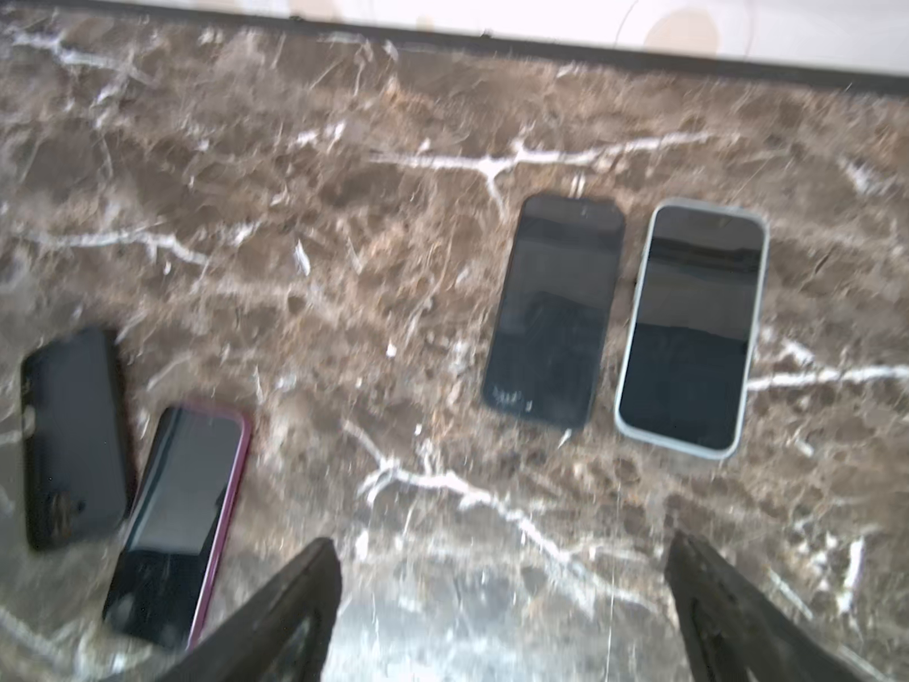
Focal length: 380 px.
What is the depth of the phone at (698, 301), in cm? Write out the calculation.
True span ≈ 15.2 cm
Opposite edges: (672, 448), (716, 205)
Apparent span = √((716 - 672)² + (448 - 205)²) = 247 px
Distance = focal length · true span / apparent span = 380 · 15.2 / 247 = 23.4 cm
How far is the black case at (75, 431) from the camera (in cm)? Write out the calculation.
True span ≈ 14.6 cm
Opposite edges: (71, 336), (81, 538)
Apparent span = √((81 - 71)² + (538 - 336)²) = 202 px
Distance = focal length · true span / apparent span = 380 · 14.6 / 202 = 27.5 cm
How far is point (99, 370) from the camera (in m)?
0.298
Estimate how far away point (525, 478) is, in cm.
24.7
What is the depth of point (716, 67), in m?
0.294
